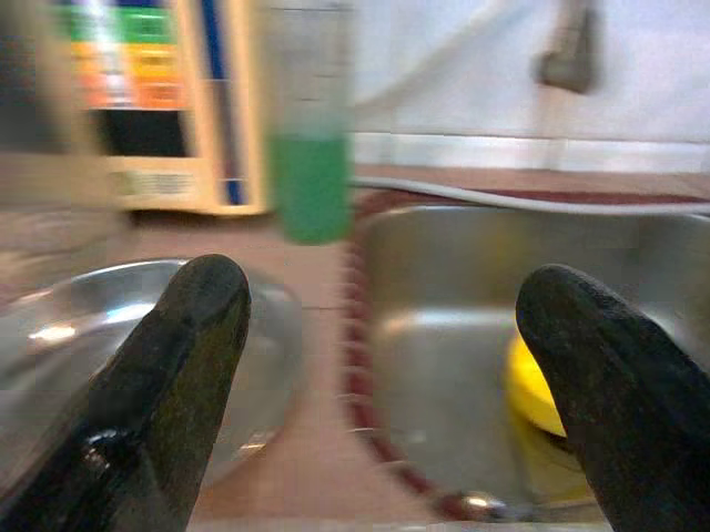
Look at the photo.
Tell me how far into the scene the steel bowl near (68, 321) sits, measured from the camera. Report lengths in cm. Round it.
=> Roughly 24cm
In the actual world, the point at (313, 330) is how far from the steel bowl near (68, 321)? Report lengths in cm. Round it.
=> Roughly 13cm
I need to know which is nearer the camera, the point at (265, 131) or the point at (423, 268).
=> The point at (265, 131)
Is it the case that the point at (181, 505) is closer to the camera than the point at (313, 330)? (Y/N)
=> Y
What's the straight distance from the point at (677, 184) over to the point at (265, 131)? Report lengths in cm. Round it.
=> Roughly 46cm
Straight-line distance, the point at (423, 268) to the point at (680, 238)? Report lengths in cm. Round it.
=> Roughly 27cm
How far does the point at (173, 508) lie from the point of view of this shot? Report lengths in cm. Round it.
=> Roughly 7cm
